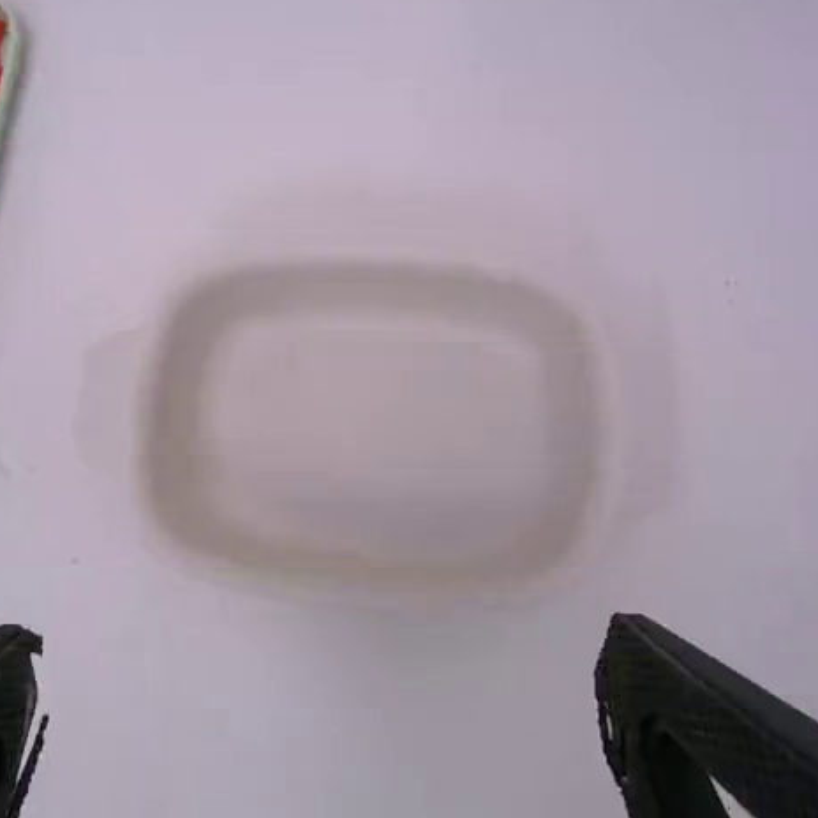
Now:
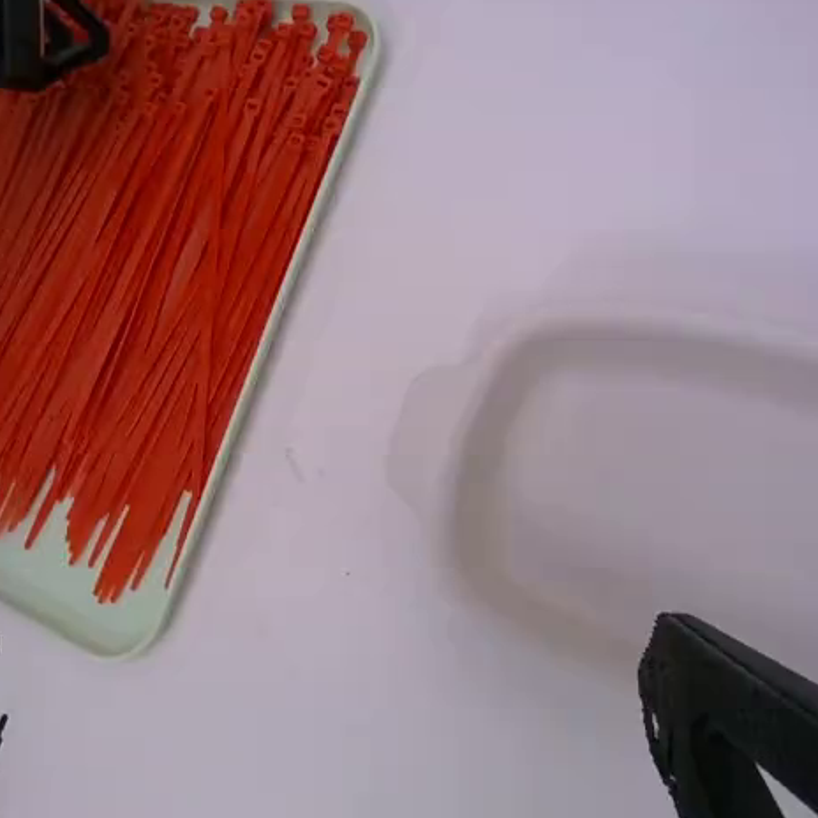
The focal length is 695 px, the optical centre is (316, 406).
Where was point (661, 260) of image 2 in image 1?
[312, 202]
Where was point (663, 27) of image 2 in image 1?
out of view
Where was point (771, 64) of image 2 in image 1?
[372, 21]
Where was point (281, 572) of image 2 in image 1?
[6, 576]
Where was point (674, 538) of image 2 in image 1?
[364, 448]
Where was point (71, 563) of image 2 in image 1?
out of view
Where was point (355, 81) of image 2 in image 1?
out of view
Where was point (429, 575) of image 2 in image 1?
[154, 540]
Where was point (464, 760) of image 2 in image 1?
[219, 709]
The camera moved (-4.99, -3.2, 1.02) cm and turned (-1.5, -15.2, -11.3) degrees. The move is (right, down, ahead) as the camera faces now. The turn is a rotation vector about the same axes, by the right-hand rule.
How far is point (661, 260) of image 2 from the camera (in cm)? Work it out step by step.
In image 1: (312, 202)
Lens distortion: small
Corrected for the turn = (312, 202) rotated by (1.5, 15.2, 11.3) degrees = (545, 195)
Disparity in x = 545 − 661 = -116 px
Pixels from centre = 545 − 316 = 229 px
Depth = (focal length × move right − pixels from centre × move ahead) ÷ disparity = (695 × (-4.99) − 229 × 1.02) ÷ (-116) = (-3468.05 − 233.58) ÷ (-116) = -3701.63 ÷ (-116) = 31.9 cm
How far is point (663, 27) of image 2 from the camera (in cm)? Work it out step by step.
In image 1: out of view, so can't triangulate
Estimated depth ≈ 33.2 cm
